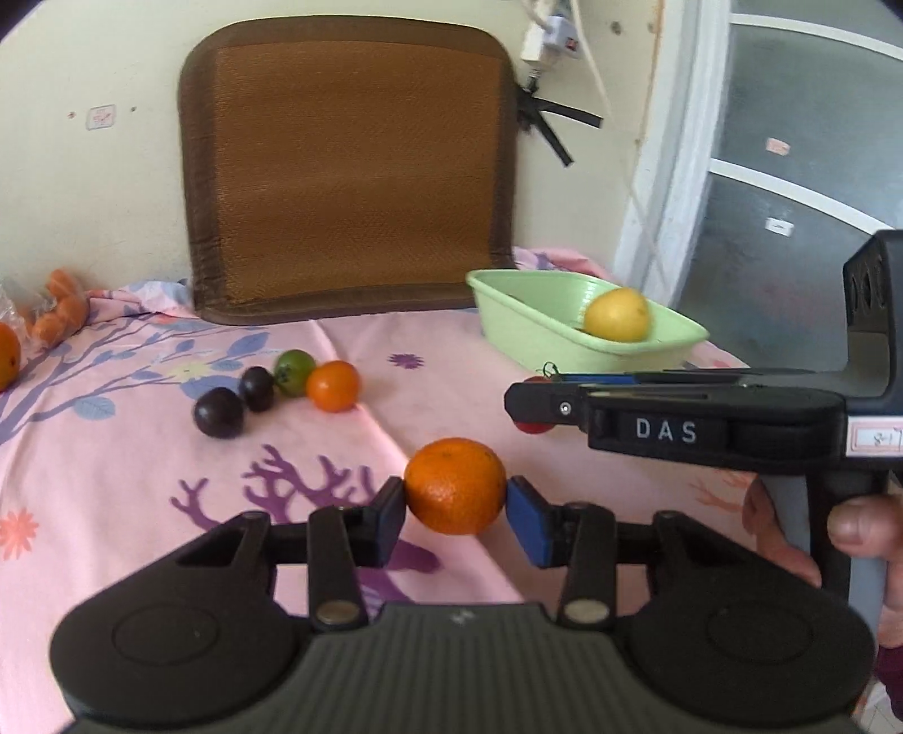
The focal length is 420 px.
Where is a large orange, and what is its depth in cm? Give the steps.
Position in the image: (456, 480)
Endpoints: (454, 438), (454, 534)
Size in pixels = 534 − 438 = 96 px
Real size ≈ 3.5 cm
Distance from the camera = focal length × real size ÷ size in pixels = 420 × 3.5 ÷ 96 = 15.3 cm
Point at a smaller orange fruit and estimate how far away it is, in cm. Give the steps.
Position in the image: (333, 385)
Endpoints: (333, 361), (333, 412)
Size in pixels = 412 − 361 = 51 px
Real size ≈ 2.9 cm
Distance from the camera = focal length × real size ÷ size in pixels = 420 × 2.9 ÷ 51 = 23.9 cm
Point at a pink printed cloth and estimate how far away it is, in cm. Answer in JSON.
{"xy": [111, 477], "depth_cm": 15.4}
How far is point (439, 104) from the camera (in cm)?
38.9
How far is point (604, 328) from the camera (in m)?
0.346
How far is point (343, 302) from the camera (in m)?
0.390
